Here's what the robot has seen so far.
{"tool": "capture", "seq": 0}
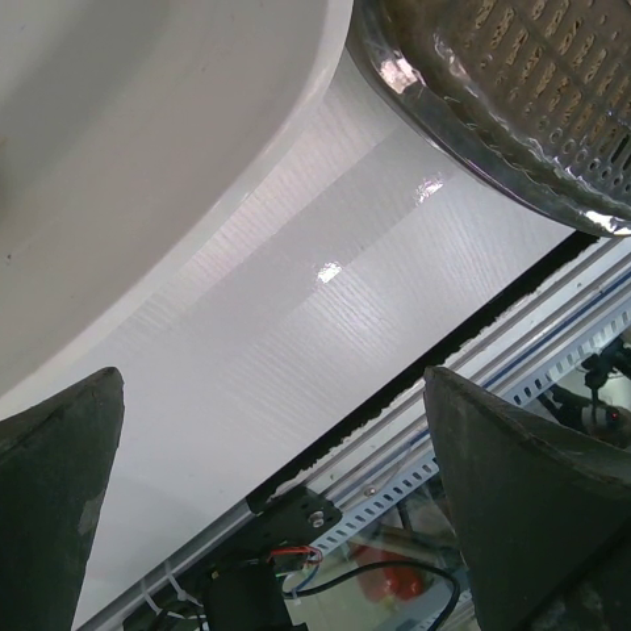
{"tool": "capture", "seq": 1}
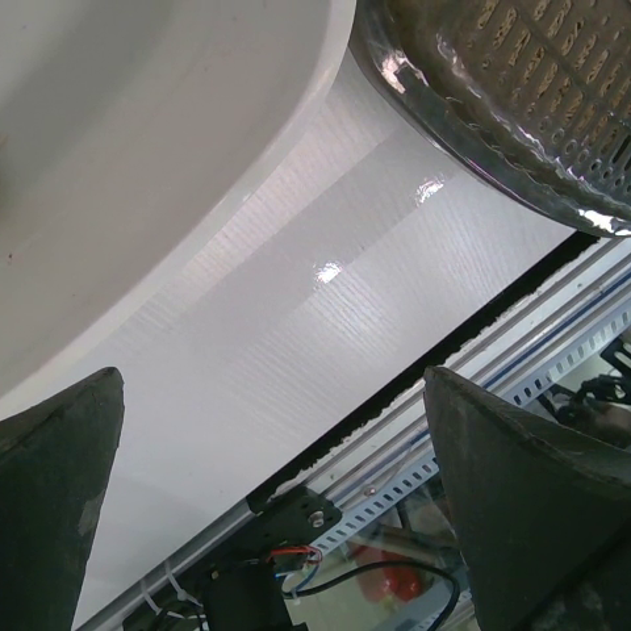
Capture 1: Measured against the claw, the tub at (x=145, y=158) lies left.
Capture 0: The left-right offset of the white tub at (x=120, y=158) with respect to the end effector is six centimetres left.
